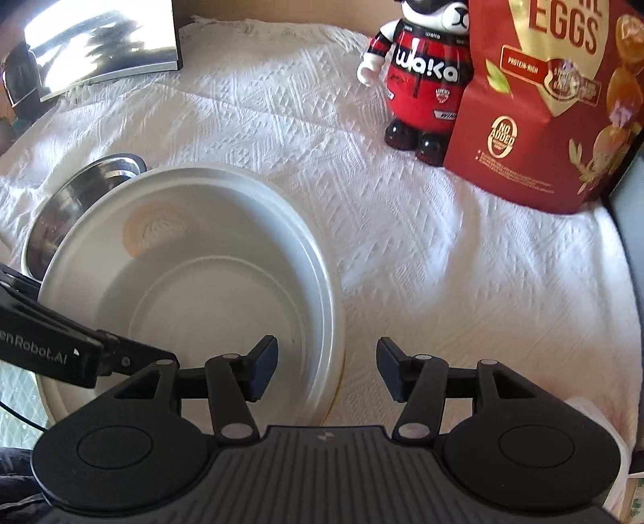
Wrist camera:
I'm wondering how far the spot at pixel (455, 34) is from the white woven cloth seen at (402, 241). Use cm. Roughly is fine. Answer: roughly 20 centimeters
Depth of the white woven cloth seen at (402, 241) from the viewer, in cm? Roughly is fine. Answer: Looks like 26 centimeters.
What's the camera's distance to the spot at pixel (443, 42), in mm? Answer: The camera is 195 millimeters from the spot at pixel (443, 42).
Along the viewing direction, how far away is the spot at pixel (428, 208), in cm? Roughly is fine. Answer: Estimated at 28 centimeters.
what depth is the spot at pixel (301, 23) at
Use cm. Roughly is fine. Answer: That's 34 centimeters.
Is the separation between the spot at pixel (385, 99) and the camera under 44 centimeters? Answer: Yep.
